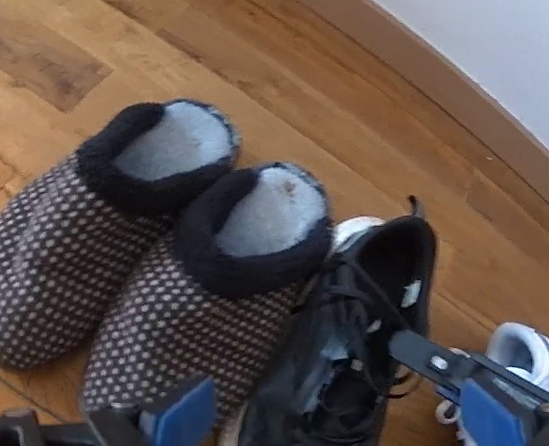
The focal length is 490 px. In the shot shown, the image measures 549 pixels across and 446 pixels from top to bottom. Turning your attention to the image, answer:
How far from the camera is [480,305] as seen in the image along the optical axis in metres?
0.45

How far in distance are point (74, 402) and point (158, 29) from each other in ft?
1.10

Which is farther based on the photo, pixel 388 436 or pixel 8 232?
pixel 388 436

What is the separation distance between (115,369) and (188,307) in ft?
0.18

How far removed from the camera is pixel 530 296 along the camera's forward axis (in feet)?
1.61

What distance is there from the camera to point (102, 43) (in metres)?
0.41

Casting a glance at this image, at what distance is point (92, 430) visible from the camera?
8.5 cm

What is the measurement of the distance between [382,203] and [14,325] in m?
0.34

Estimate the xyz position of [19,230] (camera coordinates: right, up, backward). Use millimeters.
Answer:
(-147, -1, -252)

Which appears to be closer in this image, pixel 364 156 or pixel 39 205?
pixel 39 205

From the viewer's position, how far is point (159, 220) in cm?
27.9

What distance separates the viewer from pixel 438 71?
0.53 m

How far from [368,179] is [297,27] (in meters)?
0.20

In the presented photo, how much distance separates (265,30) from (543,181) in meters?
0.39

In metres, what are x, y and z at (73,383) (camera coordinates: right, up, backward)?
(-0.133, -0.100, -0.284)

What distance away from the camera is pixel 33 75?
365 mm

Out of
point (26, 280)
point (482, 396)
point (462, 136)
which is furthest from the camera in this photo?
point (462, 136)

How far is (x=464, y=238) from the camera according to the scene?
483 millimetres

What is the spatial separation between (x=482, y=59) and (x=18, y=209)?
48.3cm

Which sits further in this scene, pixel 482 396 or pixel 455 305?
pixel 455 305

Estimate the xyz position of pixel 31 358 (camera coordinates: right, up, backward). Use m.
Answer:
(-0.149, -0.077, -0.259)

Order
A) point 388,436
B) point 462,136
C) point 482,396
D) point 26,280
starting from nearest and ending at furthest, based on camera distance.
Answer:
point 482,396, point 26,280, point 388,436, point 462,136

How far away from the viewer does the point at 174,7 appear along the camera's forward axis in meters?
0.46
